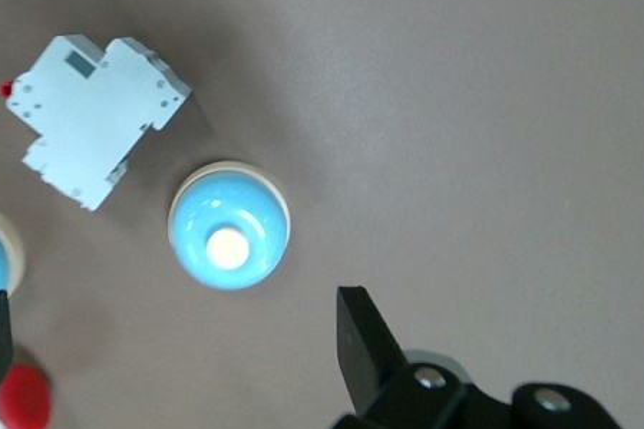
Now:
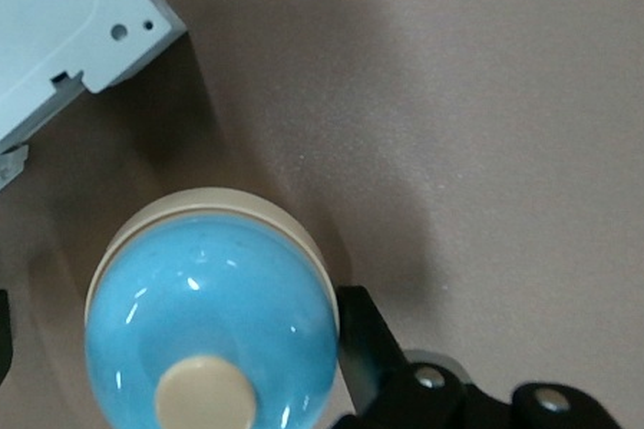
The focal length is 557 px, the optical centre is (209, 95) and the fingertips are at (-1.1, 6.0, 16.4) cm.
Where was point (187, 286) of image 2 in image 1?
[212, 205]
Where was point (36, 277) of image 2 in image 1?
[141, 218]
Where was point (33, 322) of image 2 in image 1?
[142, 238]
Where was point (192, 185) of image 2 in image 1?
[208, 162]
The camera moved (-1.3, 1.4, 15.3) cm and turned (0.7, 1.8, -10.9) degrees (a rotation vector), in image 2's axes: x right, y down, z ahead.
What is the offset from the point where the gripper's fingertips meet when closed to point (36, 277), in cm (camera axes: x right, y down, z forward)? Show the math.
In image 1: (141, 218)
Lens distortion: small
Without the rotation = (141, 218) rotated by (-0.7, -1.8, 10.9) degrees = (100, 209)
Disparity in y = 209 − 277 = -68 px
Pixels from centre = 209 − 95 = 114 px
Depth = (focal length × move down − pixels from centre × move ahead) / disparity = (557 × 1.4 − 114 × 15.3) / (-68) = (779.8 − 1744.2) / (-68) = -964.4 / (-68) = 14.2 cm
Right of the camera = (x − centre x) × depth / focal length = (36 − 209) × 14.2 / 557 = -4.4 cm
Down from the camera = (y − centre y) × depth / focal length = (277 − 95) × 14.2 / 557 = 4.6 cm
Offset = (right, down, depth) − fingertips = (-4.4, 4.6, 14.2) − (-1.1, 6.0, 16.4) = (-3.3, -1.4, -2.2) cm
If I closed now, would that point be between the fingertips? maybe
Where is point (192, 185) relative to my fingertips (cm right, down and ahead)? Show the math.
In image 1: (208, 162)
Lens distortion: small, but there's too little parallax to triangulate reliably
Depth ≈ 14.5 cm
Right of the camera = (x − centre x) × depth / focal length = (192 − 209) × 14.5 / 557 = -0.4 cm
Down from the camera = (y − centre y) × depth / focal length = (185 − 95) × 14.5 / 557 = 2.3 cm
Offset = (right, down, depth) − fingertips = (-0.4, 2.3, 14.5) − (-1.1, 6.0, 16.4) = (0.7, -3.7, -1.9) cm
If I closed now, would that point be between the fingertips? no
